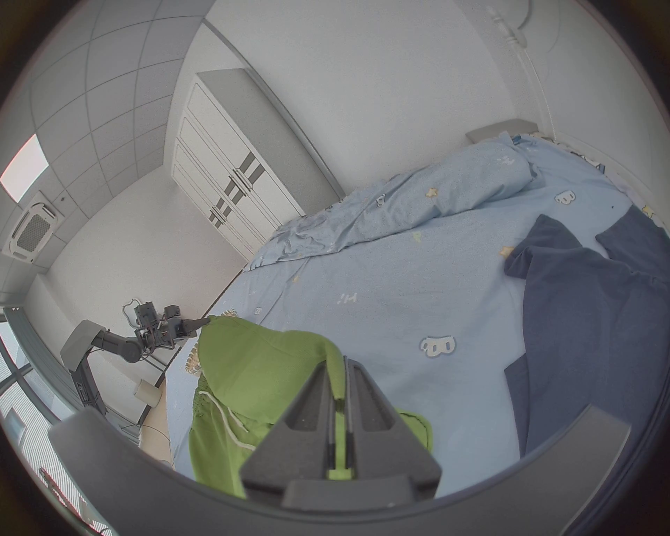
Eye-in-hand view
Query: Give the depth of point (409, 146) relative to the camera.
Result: 1.122 metres
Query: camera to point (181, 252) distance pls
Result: 2.423 metres
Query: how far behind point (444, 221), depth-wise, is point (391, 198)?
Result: 0.142 metres
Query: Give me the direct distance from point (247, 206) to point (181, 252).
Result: 1.912 metres
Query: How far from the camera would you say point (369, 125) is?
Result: 1.128 metres
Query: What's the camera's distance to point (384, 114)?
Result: 1.031 metres
